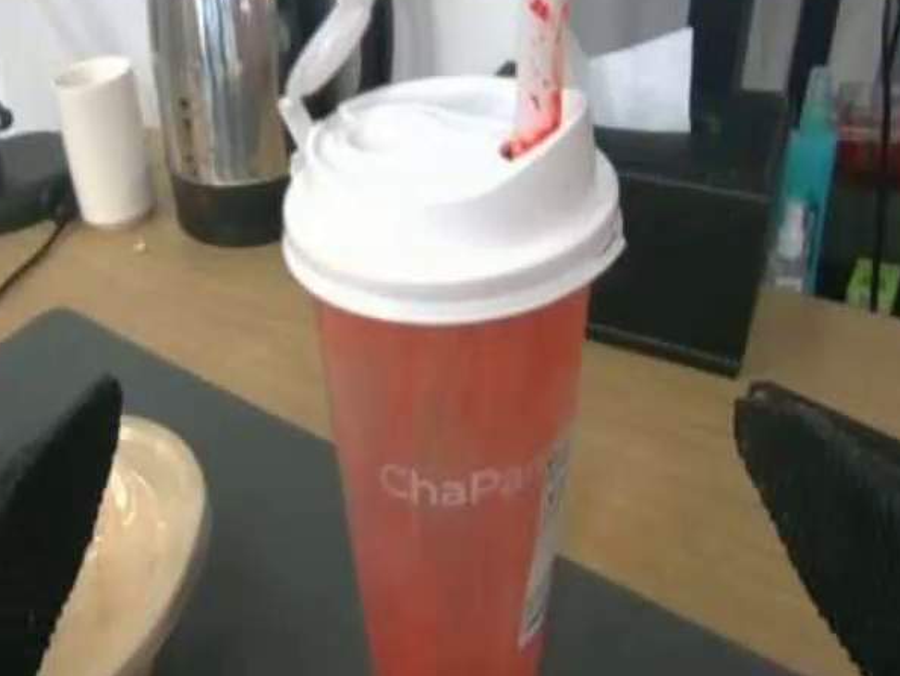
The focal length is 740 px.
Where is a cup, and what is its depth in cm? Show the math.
Pixel: (103, 132)
Edge pixels: (65, 149), (144, 135)
Size in the image = √((144 − 65)² + (149 − 135)²) = 80 px
True size ≈ 6.6 cm
Depth = focal length × true size / size in the image = 740 × 6.6 / 80 = 61.0 cm
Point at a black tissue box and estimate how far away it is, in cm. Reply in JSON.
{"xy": [699, 193], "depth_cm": 42.1}
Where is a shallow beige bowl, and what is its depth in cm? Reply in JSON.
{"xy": [144, 557], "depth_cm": 31.0}
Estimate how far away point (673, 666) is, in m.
0.315
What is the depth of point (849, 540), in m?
0.095
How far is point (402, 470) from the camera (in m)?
0.201
